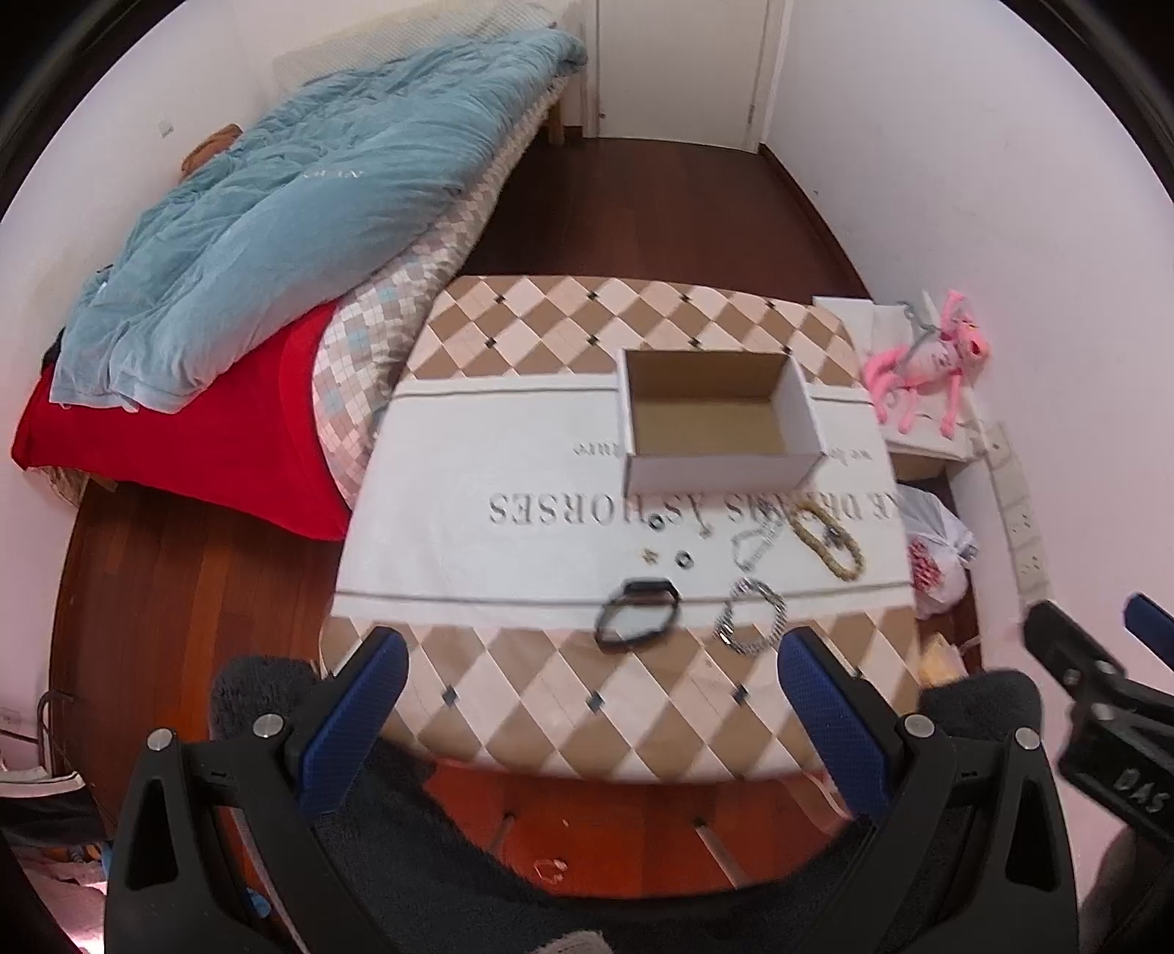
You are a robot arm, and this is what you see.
To pick up the black smartwatch seen at [637, 591], how wide is it across, in inches? Round it. Leave out the unit. -> 3
distance from camera to the box seen at [706, 422], in inches? Round it. Leave out the unit. -> 18
Could you estimate how far the black smartwatch seen at [637, 591] is from the camera, in inches? Round it. Leave out the unit. -> 15
